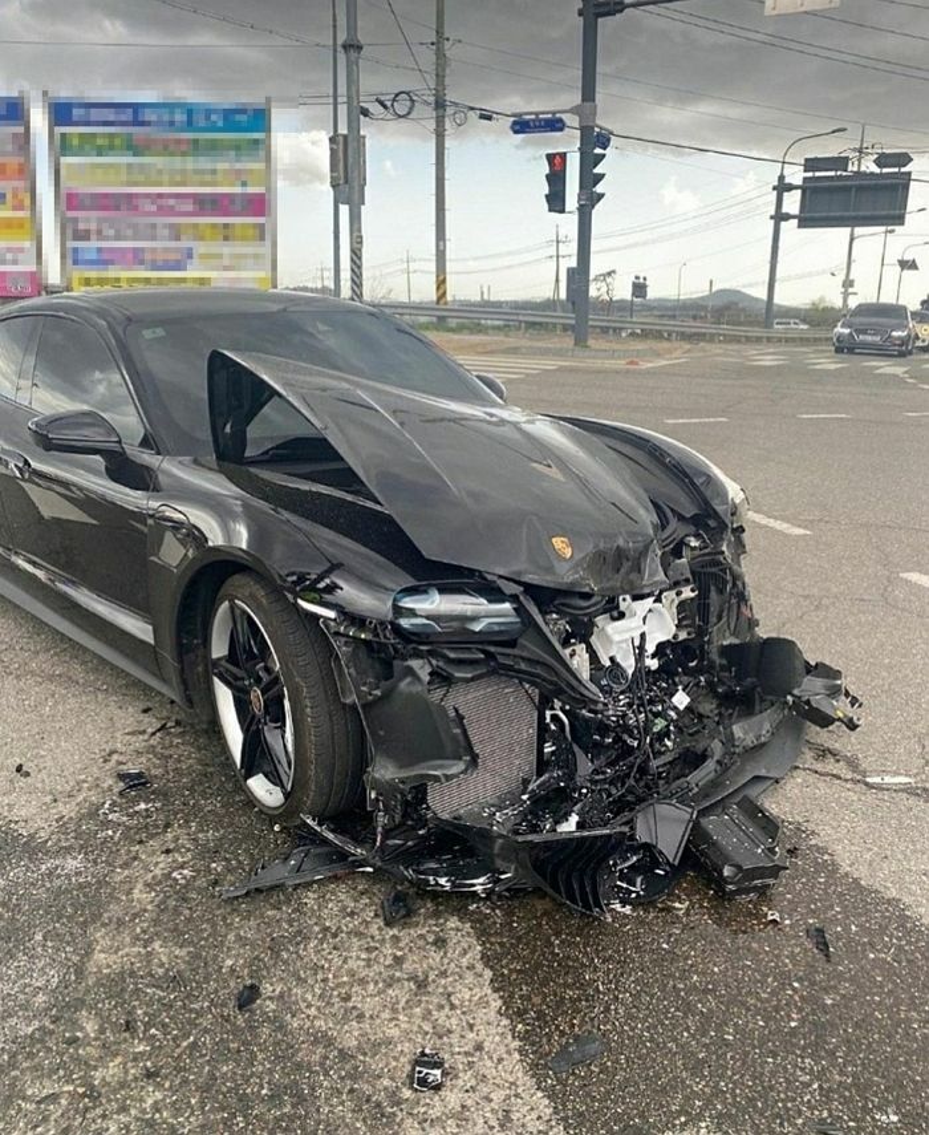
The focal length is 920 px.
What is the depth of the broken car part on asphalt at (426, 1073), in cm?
198.1
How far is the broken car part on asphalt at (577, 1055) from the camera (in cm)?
204.1
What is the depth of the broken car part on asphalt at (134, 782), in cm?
313.3
